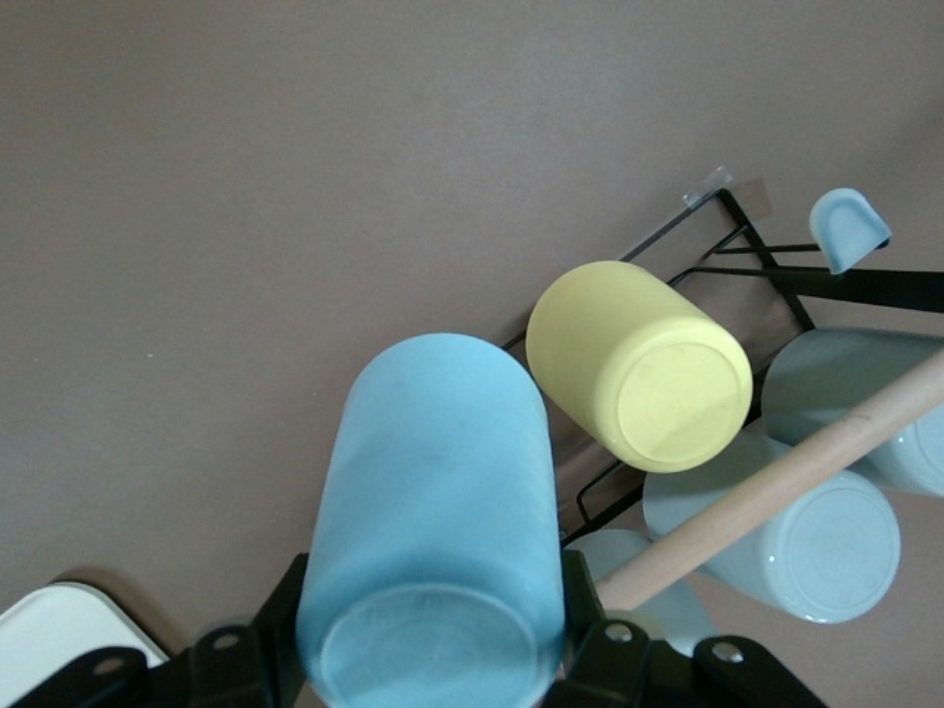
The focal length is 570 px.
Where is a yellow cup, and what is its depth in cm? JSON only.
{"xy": [634, 362], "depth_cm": 18.8}
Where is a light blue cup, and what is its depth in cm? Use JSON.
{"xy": [434, 593], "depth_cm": 11.0}
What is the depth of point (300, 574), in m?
0.14
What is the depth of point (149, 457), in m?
0.35
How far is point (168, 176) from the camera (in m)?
0.33
